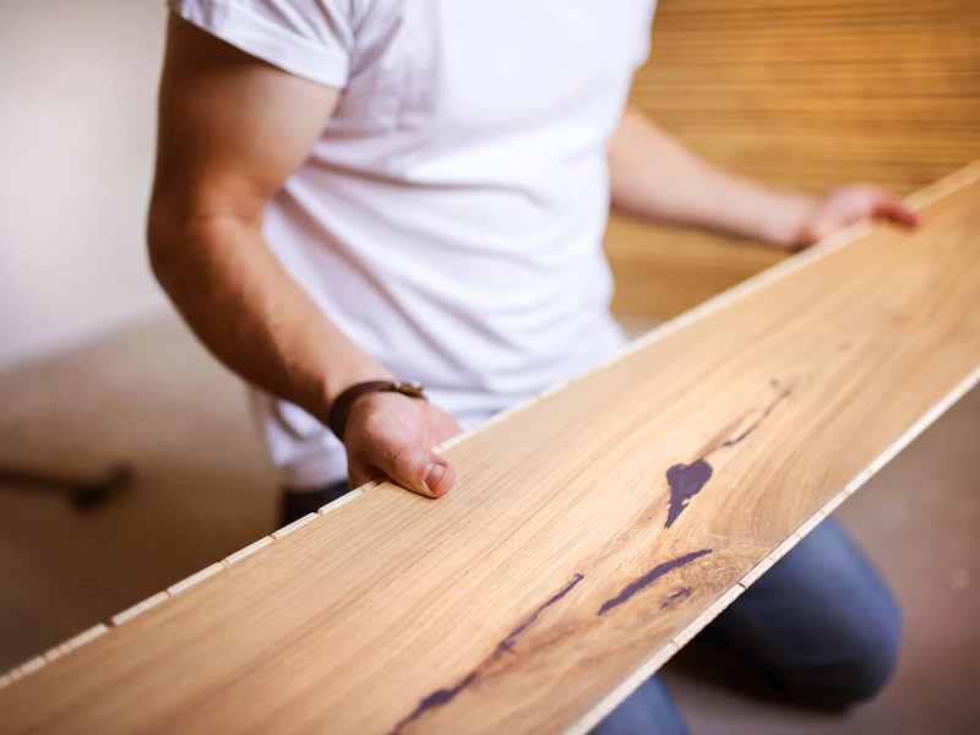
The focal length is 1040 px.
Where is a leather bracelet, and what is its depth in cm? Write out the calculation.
Pixel: (364, 390)
Edge pixels: (327, 417), (415, 382)
Apparent span = √((415 - 327)² + (417 - 382)²) = 95 px
Physical span ≈ 6.5 cm
Depth = focal length · physical span / apparent span = 1040 · 6.5 / 95 = 71.2 cm
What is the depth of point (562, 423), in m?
0.74
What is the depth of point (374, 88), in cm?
76.5
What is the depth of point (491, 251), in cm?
88.6
